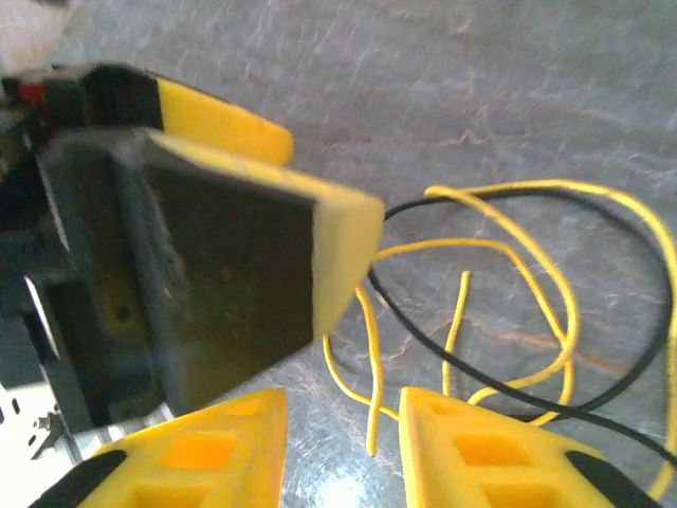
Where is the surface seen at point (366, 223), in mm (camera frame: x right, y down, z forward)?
(6, -7, 104)

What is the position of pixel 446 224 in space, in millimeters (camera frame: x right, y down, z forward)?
(53, -13, 210)

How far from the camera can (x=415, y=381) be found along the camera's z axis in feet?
0.656

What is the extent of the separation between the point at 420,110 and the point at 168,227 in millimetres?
191

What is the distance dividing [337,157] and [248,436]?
0.653ft

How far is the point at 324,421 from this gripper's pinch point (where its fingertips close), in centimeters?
13.4

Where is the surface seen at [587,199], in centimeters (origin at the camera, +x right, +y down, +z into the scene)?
(11.0, -2.3, 18.4)

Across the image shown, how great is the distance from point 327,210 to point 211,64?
287 millimetres

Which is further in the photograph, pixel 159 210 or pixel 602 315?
pixel 602 315

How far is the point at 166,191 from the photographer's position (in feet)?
0.225

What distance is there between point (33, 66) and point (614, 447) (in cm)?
65.6

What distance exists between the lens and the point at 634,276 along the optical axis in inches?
6.74

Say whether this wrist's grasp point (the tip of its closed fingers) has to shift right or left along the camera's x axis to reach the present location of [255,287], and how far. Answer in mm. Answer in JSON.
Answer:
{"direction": "left", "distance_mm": 18}

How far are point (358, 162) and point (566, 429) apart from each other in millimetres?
167

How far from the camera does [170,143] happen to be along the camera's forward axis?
0.270 ft

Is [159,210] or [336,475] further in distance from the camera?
[336,475]

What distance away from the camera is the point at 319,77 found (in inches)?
10.52

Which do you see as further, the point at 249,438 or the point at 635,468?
the point at 635,468

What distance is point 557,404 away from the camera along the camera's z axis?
171 mm

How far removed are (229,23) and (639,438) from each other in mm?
359

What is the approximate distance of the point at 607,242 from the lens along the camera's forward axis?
178 millimetres

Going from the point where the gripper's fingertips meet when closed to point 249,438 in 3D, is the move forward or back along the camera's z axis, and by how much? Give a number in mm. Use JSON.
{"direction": "back", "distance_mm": 25}

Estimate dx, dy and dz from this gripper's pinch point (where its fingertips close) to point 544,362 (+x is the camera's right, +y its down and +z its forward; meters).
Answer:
(0.087, 0.013, 0.085)

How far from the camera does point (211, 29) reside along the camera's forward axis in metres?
0.326

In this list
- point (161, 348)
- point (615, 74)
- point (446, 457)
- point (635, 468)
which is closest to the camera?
point (446, 457)

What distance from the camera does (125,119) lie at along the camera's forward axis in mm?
164

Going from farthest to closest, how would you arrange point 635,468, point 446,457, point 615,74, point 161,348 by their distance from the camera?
point 615,74, point 635,468, point 161,348, point 446,457
